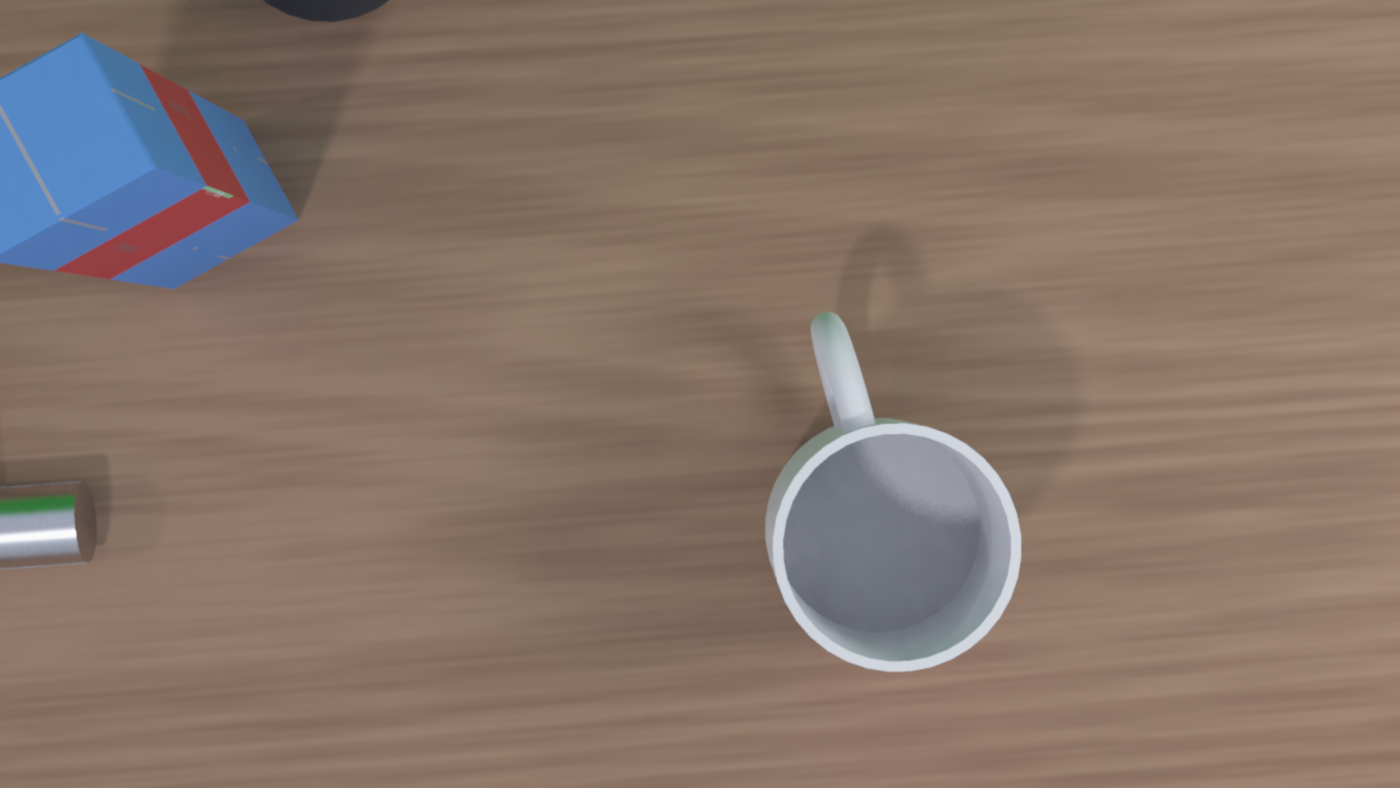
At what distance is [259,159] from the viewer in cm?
75.2

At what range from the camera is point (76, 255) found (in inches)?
24.40

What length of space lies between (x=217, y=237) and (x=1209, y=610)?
1.130ft

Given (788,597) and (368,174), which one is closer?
(788,597)

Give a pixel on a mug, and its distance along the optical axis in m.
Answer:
(888, 530), 0.764 m

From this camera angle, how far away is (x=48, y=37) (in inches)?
30.15

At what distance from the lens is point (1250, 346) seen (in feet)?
2.516

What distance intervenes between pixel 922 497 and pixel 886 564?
25mm

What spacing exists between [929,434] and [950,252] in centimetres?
10.1

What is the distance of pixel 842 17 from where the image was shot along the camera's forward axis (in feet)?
2.513

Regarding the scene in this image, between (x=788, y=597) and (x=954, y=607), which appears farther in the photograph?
(x=954, y=607)

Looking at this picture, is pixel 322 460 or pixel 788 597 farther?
pixel 322 460

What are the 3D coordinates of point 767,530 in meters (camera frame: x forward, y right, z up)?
(0.744, 0.022, -0.044)

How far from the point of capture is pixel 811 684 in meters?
0.768

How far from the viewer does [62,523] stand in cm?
74.1

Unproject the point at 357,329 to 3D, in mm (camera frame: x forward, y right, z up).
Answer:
(767, -114, 21)

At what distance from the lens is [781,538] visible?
27.03 inches

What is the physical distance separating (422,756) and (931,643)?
17.9 centimetres
